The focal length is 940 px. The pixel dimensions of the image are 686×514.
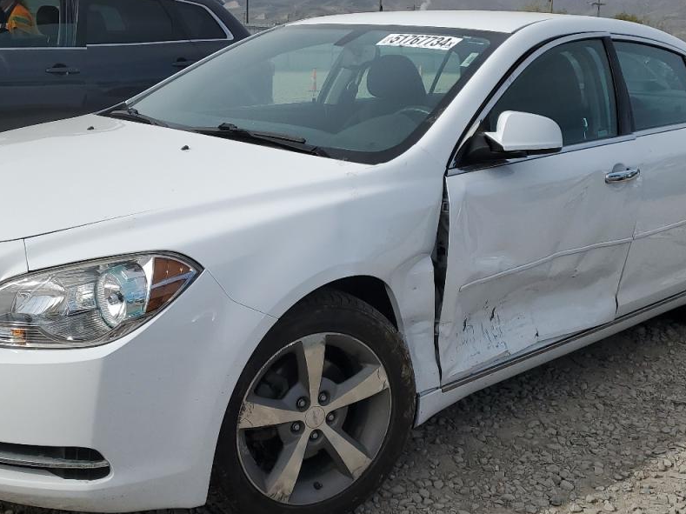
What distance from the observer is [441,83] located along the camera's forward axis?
3518 millimetres

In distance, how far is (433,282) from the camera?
319 centimetres

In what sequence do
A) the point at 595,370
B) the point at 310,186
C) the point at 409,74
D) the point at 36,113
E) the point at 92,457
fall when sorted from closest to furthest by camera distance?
the point at 92,457 → the point at 310,186 → the point at 409,74 → the point at 595,370 → the point at 36,113

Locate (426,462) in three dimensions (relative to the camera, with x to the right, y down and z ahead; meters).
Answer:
(0.32, 0.78, 3.55)

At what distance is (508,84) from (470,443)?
4.59ft

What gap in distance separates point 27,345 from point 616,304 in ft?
8.68

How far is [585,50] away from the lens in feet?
13.2

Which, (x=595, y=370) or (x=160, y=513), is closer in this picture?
(x=160, y=513)

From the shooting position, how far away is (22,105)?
22.4 ft

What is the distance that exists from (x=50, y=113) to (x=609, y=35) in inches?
172

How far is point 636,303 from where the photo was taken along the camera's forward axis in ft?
14.1

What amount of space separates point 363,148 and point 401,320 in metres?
0.61

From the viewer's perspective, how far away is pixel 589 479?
3.52 metres

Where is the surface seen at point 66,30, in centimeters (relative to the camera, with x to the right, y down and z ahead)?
(-211, -173, 713)

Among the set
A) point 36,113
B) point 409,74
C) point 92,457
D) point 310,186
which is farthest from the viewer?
point 36,113

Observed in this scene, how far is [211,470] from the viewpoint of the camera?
2.66 meters

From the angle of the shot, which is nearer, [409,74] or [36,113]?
[409,74]

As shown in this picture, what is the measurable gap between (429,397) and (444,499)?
370mm

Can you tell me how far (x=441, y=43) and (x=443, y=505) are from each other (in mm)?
1778

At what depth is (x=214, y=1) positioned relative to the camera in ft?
27.1

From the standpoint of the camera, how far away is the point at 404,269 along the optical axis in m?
3.09

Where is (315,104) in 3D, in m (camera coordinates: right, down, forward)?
(-0.11, -0.60, 3.71)

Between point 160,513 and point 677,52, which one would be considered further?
point 677,52
